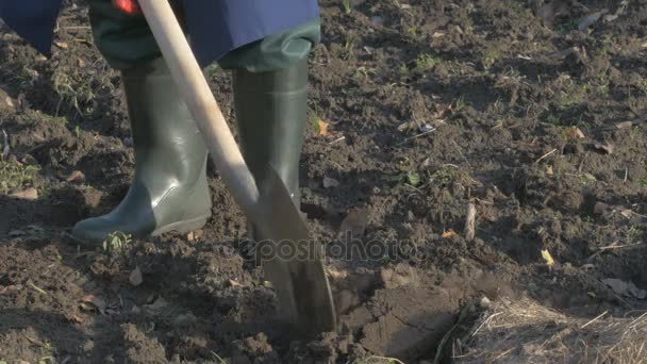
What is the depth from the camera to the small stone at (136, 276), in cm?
320.1
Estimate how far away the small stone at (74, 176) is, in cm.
388.9
